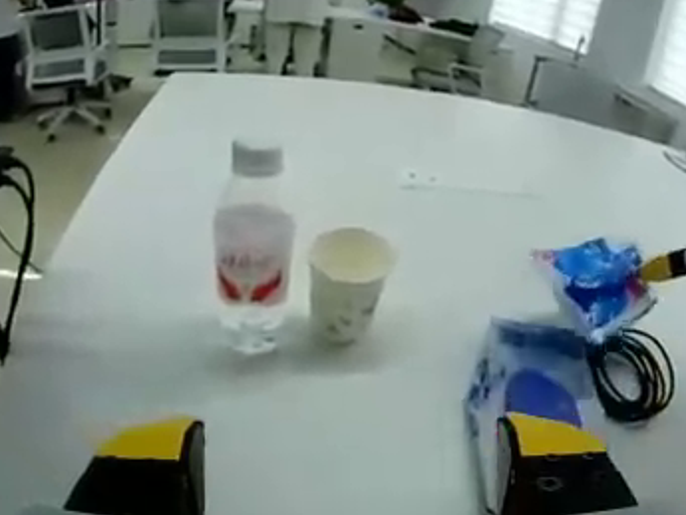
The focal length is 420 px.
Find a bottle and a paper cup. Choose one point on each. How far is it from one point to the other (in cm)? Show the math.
Bottle: pixel (253, 231), depth ≈ 26.6 cm
Paper cup: pixel (350, 259), depth ≈ 32.9 cm
Offset across the image ≈ 6.6 cm
Depth offset = 32.9 - 26.6 = 6.3 cm
Distance = √(offset across the image² + depth offset²) = √(6.6² + 6.3²) = 9.1 cm
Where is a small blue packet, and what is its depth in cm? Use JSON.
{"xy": [595, 275], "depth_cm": 36.1}
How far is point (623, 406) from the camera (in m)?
0.319
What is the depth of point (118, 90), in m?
3.055
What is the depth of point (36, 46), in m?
1.812
